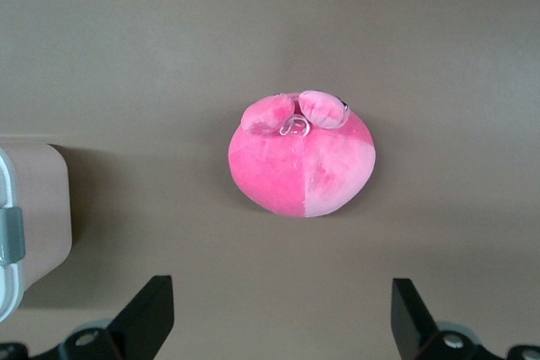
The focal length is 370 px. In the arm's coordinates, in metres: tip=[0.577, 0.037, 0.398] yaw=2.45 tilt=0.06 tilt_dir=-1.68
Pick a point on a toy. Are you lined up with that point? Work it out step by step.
Toy: at (301, 155)
Where the gripper would land: (307, 188)
Gap right in the image ≈ -0.006 m
Gap up in the image ≈ 0.038 m
Image right, in the arm's axes = (cos(yaw), sin(yaw)) = (cos(2.45), sin(2.45)) = (-0.770, 0.638)
Image up, in the arm's axes = (-sin(yaw), cos(yaw)) = (-0.638, -0.770)
Move = gap right × image right + gap up × image up = -0.006 × (-0.770, 0.638) + 0.038 × (-0.638, -0.770) = (-0.020, -0.033) m
Target = tip + move = (0.577, 0.037) + (-0.020, -0.033) = (0.557, 0.004) m
Distance to move = √((-0.020)² + (-0.033)²) = 0.039 m
Lined up (within 0.02 m)? 0.039 ≥ 0.02, so no
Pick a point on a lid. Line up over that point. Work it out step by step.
Lid: at (12, 222)
Where the gripper would land: (307, 188)
Gap right in the image ≈ -0.340 m
Gap up in the image ≈ -0.033 m
Image right, in the arm's axes = (cos(yaw), sin(yaw)) = (cos(2.45), sin(2.45)) = (-0.770, 0.638)
Image up, in the arm's axes = (-sin(yaw), cos(yaw)) = (-0.638, -0.770)
Move = gap right × image right + gap up × image up = -0.340 × (-0.770, 0.638) + (-0.033) × (-0.638, -0.770) = (0.283, -0.192) m
Target = tip + move = (0.577, 0.037) + (0.283, -0.192) = (0.860, -0.155) m
Distance to move = √(0.283² + (-0.192)²) = 0.342 m
Lined up before moving (within 0.02 m)? 0.342 ≥ 0.02, so no
